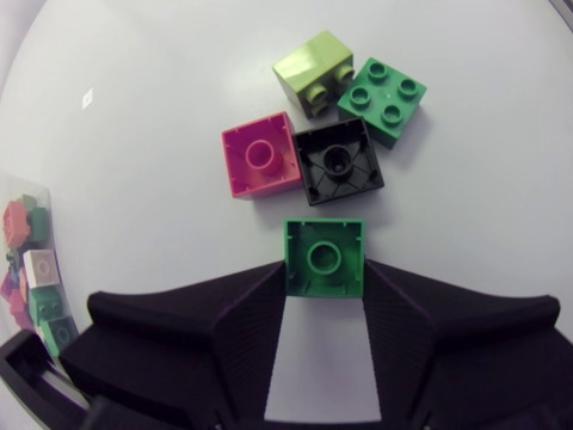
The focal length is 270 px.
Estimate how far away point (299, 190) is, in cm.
13.3
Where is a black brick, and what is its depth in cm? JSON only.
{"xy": [339, 161], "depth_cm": 11.7}
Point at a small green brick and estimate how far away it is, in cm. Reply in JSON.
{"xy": [324, 253], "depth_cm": 10.9}
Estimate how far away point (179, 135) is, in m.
0.144
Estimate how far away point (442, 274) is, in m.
0.122
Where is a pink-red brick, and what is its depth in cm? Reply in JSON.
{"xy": [260, 152], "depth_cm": 12.0}
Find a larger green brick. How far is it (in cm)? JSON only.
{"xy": [383, 100], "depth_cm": 11.5}
